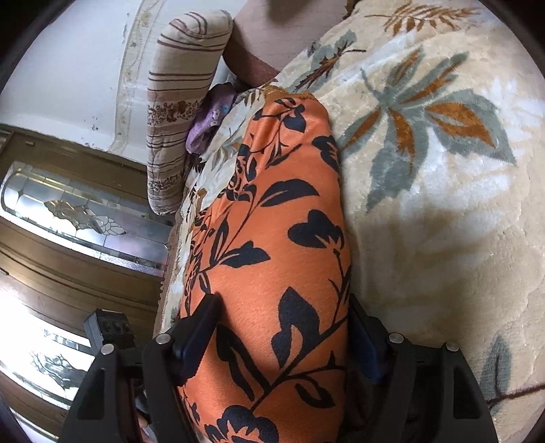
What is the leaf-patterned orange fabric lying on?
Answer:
A pale, leaf-print cover
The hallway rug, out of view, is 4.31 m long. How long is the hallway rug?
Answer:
The hallway rug is 4.31 m long.
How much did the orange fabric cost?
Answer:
I can't tell its price from the photo.
Give me the range from the camera to pixel 378,170. I need it in cm. Answer in JSON.
Answer:
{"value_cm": 12.0}
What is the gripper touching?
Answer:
Orange fabric with black leaves
